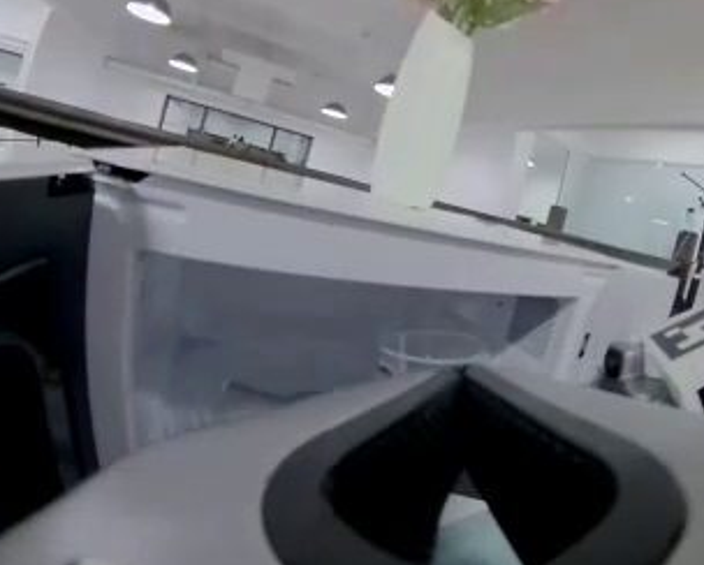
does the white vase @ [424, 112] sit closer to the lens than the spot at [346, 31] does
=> yes
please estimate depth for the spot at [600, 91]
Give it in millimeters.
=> 2401 mm
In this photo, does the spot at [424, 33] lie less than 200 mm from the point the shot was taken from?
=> no
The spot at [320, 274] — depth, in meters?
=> 0.167 m
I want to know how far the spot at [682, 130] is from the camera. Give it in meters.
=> 1.821 m
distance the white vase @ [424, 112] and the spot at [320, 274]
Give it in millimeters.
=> 196 mm
